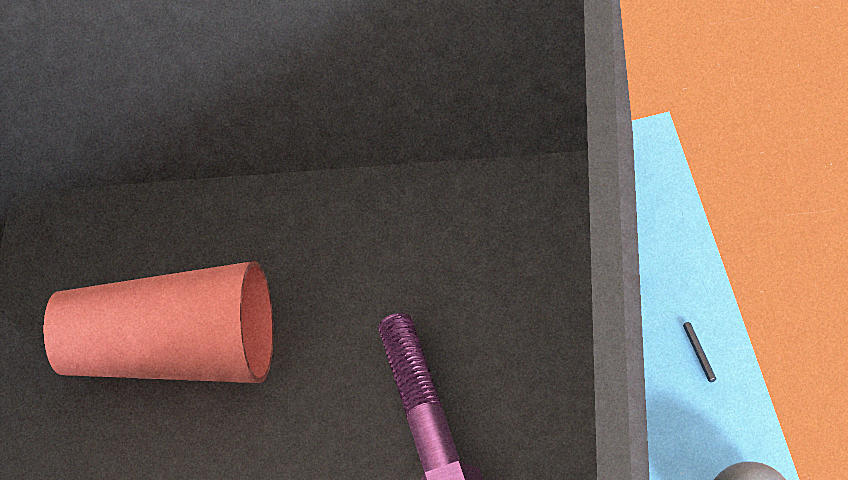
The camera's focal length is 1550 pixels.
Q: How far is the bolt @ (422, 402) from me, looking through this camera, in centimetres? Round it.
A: around 81 centimetres
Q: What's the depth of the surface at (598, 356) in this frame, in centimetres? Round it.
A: around 59 centimetres
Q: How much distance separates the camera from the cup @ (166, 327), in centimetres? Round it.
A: around 83 centimetres
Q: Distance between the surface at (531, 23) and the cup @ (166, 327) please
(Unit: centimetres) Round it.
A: around 25 centimetres
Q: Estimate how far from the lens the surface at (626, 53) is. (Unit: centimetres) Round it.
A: around 178 centimetres
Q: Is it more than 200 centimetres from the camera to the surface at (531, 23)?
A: no
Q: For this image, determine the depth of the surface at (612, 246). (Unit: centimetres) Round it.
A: around 62 centimetres
